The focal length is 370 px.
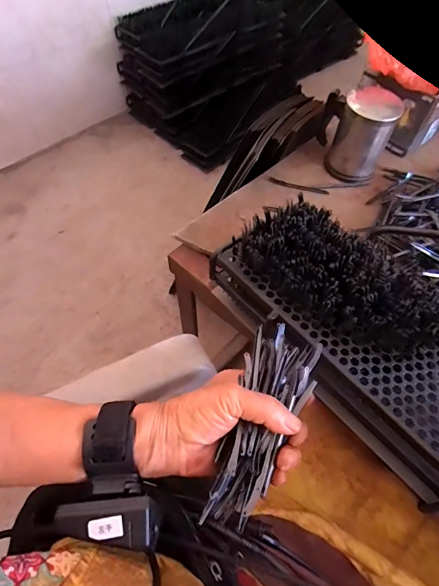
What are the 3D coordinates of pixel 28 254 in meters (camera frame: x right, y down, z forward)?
(-0.600, -0.122, 1.168)

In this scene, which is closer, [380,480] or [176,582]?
[176,582]

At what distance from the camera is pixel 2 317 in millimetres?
1036

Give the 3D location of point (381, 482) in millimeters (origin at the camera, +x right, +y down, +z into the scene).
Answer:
(174, 203, 399)

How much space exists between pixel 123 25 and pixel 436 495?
57.16 inches

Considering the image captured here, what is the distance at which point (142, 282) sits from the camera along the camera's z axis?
3.711 feet

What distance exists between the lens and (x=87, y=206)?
127.3 cm

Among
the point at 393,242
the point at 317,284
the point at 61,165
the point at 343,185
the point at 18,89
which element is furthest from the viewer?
the point at 61,165

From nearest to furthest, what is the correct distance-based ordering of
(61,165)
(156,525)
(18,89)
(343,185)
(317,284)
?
1. (156,525)
2. (317,284)
3. (343,185)
4. (18,89)
5. (61,165)

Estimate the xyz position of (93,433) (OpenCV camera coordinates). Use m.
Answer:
(-0.088, 0.098, 0.259)

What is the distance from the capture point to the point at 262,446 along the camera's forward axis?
0.901ft

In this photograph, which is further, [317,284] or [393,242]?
[393,242]

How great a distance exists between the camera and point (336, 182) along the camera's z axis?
0.60m

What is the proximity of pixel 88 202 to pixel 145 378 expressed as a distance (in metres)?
1.09

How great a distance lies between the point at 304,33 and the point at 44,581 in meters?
1.82

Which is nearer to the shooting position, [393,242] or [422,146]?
[393,242]

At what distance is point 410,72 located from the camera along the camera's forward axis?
0.54 meters

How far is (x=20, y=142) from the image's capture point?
135.7 centimetres

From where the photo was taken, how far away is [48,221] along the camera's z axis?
48.50 inches

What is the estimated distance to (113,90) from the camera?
4.797 feet

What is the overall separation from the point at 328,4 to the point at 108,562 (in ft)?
6.18

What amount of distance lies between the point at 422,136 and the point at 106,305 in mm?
864

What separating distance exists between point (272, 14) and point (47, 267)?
123.0 cm
